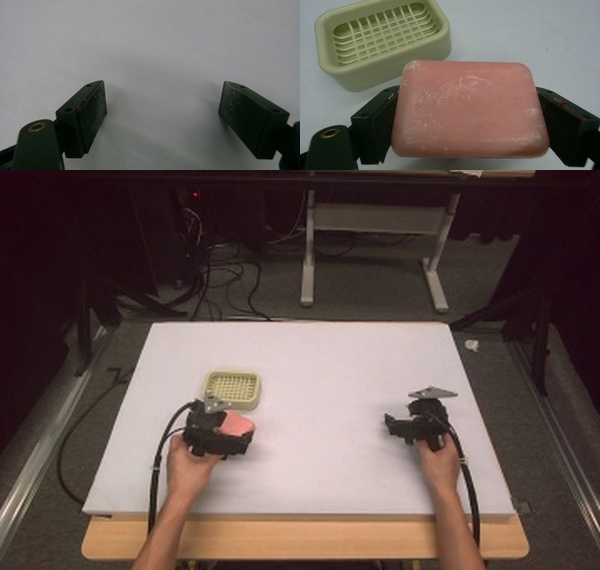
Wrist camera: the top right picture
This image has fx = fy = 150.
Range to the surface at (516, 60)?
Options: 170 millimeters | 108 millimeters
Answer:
170 millimeters
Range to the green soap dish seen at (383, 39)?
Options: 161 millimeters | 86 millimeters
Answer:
161 millimeters
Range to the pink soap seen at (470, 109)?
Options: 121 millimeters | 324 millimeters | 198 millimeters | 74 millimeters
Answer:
74 millimeters
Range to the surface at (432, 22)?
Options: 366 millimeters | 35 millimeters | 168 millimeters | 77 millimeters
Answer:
168 millimeters
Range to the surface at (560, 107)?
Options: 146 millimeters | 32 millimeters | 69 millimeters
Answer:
69 millimeters
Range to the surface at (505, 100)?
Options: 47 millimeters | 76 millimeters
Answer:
76 millimeters
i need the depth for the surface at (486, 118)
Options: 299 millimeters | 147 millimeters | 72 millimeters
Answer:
72 millimeters
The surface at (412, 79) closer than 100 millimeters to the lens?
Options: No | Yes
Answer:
Yes
